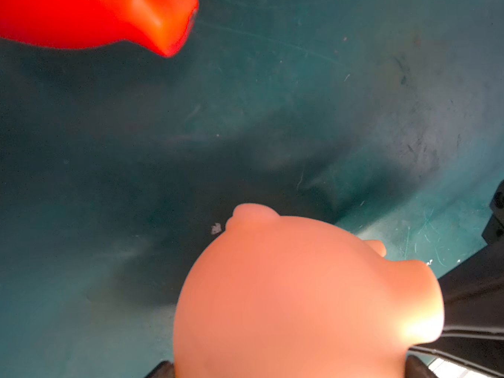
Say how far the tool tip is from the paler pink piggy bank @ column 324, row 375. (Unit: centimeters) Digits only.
2
